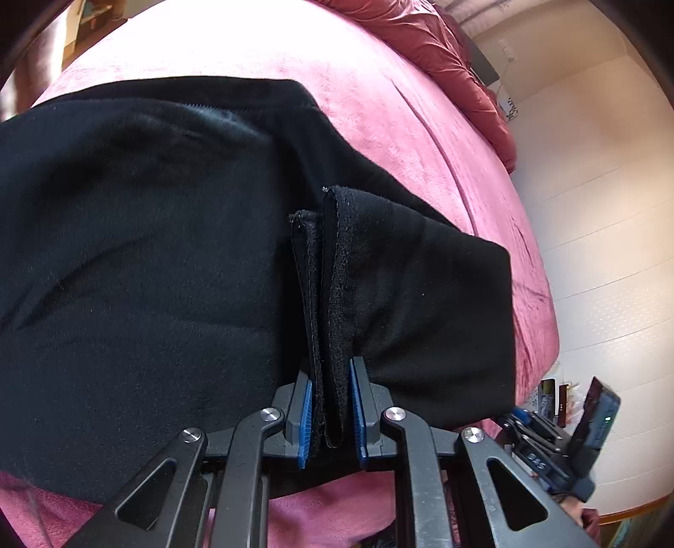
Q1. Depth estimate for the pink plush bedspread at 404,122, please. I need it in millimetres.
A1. 327 mm.

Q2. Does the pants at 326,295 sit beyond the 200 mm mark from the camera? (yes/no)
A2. No.

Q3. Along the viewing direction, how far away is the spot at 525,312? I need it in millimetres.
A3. Somewhere near 491 mm.

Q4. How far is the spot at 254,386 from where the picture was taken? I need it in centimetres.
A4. Its depth is about 12.2 cm.

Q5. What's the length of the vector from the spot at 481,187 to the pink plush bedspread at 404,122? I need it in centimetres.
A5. Somewhere around 28.4 cm.

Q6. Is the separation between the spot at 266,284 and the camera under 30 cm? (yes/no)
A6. Yes.

